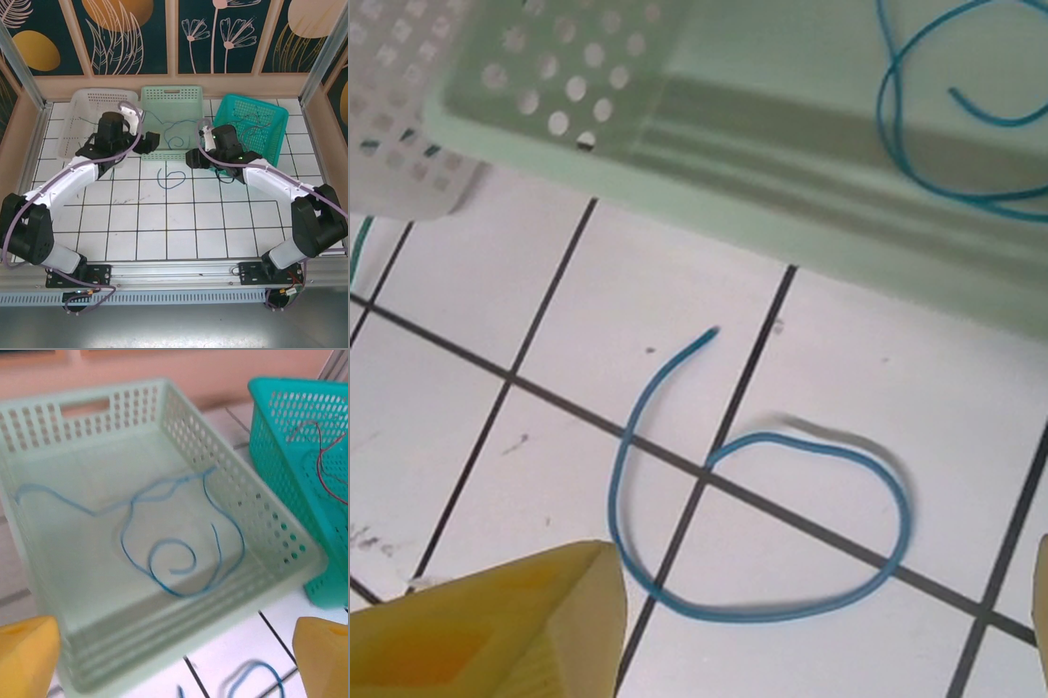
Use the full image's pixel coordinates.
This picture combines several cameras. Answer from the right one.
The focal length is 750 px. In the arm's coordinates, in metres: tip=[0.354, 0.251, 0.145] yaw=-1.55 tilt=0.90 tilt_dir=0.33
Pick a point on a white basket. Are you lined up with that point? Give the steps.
White basket: pixel (378, 125)
Going straight down, the gripper lands at: (999, 587)
Gap right in the picture ≈ -0.200 m
Gap up in the picture ≈ 0.163 m
Picture right, in the arm's axes = (cos(yaw), sin(yaw)) = (cos(-1.55), sin(-1.55)) = (0.021, -1.000)
Picture up, in the arm's axes = (-sin(yaw), cos(yaw)) = (1.000, 0.021)
Move = gap right * picture right + gap up * picture up = -0.200 * (0.021, -1.000) + 0.163 * (1.000, 0.021) = (0.159, 0.203) m
New position = tip + move = (0.354, 0.251) + (0.159, 0.203) = (0.513, 0.454) m
Distance to move = sqrt(0.159^2 + 0.203^2) = 0.258 m
Lined up (within 0.02 m)? 0.258 >= 0.02, so no
